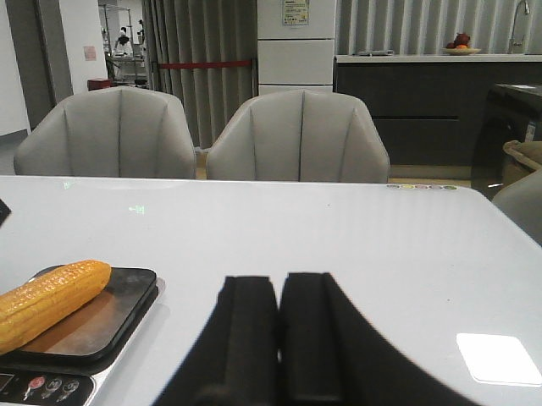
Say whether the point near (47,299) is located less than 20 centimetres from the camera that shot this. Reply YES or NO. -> NO
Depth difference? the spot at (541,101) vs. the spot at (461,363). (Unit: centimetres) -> 119.7
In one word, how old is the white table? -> Unknown
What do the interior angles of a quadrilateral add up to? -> The interior angles of a quadrilateral add up to 360 degrees.
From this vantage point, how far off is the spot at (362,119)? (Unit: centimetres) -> 108.4
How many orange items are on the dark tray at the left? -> Just one
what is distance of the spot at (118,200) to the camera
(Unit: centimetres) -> 79.6
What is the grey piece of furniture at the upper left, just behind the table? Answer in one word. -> Chair
